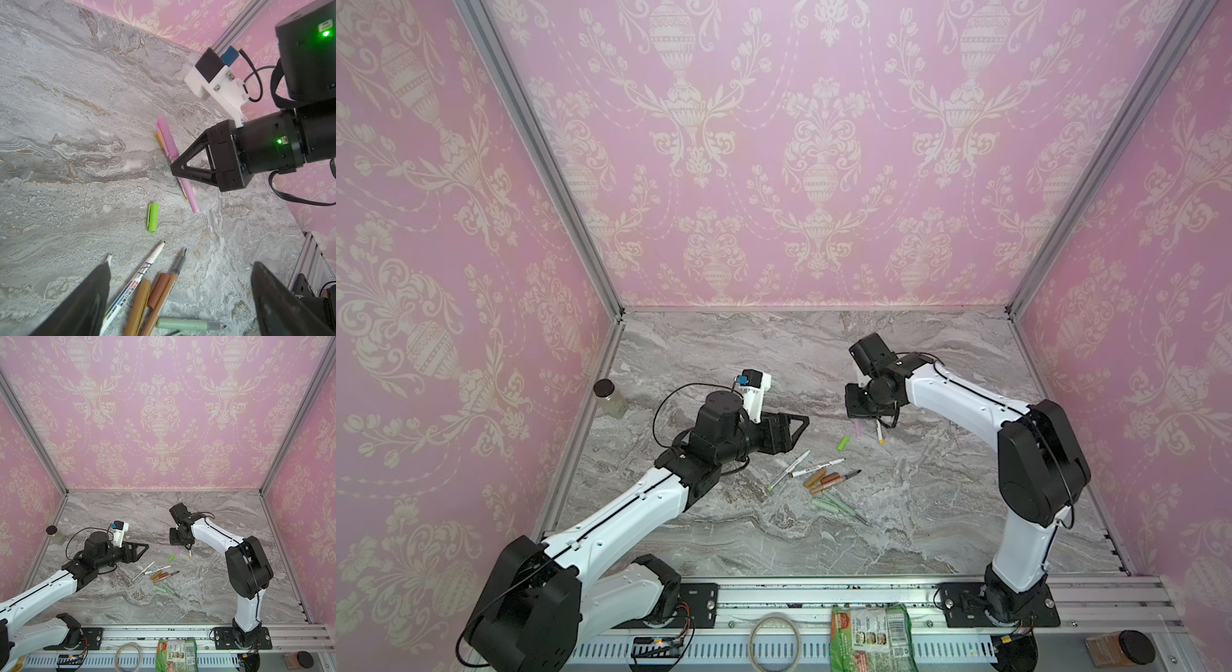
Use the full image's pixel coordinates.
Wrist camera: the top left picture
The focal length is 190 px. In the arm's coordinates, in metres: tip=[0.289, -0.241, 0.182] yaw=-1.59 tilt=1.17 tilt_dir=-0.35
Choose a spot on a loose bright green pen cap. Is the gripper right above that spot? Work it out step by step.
Loose bright green pen cap: pixel (153, 217)
Going straight down, the gripper lands at: (81, 289)
Gap right in the picture ≈ 0.075 m
Gap up in the picture ≈ 0.088 m
Picture right, in the arm's axes = (cos(yaw), sin(yaw)) = (cos(-1.59), sin(-1.59)) = (-0.019, -1.000)
Picture up, in the arm's axes = (-sin(yaw), cos(yaw)) = (1.000, -0.019)
Move = gap right × picture right + gap up × picture up = 0.075 × (-0.019, -1.000) + 0.088 × (1.000, -0.019) = (0.087, -0.077) m
Target = tip + move = (0.289, -0.241) + (0.087, -0.077) = (0.376, -0.318) m
Distance to move = √(0.087² + (-0.077)²) = 0.116 m
Lined up (within 0.02 m)? 0.116 ≥ 0.02, so no
